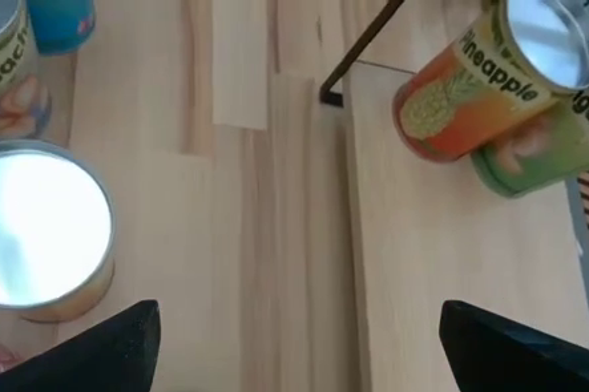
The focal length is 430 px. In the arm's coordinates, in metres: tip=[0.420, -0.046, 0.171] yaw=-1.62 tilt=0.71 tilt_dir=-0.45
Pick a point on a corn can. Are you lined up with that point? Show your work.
Corn can: at (19, 233)
Going straight down, the gripper lands at: (198, 345)
Gap right in the image ≈ -0.086 m
Gap up in the image ≈ 0.035 m
Image right, in the arm's axes = (cos(yaw), sin(yaw)) = (cos(-1.62), sin(-1.62)) = (-0.049, -0.999)
Image up, in the arm's axes = (-sin(yaw), cos(yaw)) = (0.999, -0.049)
Move = gap right × image right + gap up × image up = -0.086 × (-0.049, -0.999) + 0.035 × (0.999, -0.049) = (0.039, 0.084) m
Goal = tip + move = (0.420, -0.046) + (0.039, 0.084) = (0.459, 0.038) m
Length of the move = √(0.039² + 0.084²) = 0.093 m
Lined up (within 0.02 m)? 0.093 ≥ 0.02, so no
